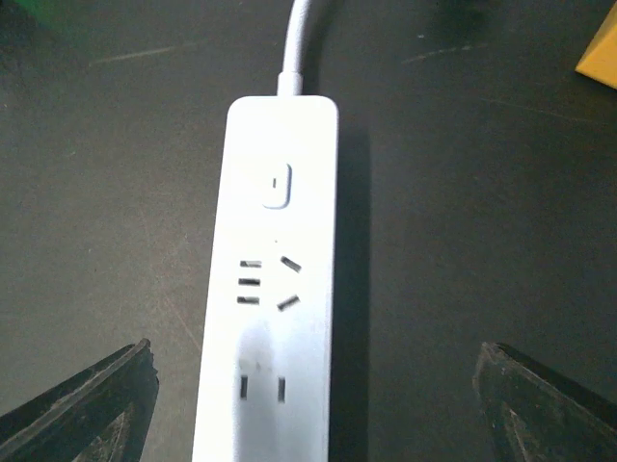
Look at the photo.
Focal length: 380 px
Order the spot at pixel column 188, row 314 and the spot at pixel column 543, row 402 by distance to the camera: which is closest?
The spot at pixel column 543, row 402.
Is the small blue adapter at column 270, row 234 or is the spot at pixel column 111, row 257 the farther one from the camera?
I'd need a view that shows the small blue adapter, and this one doesn't.
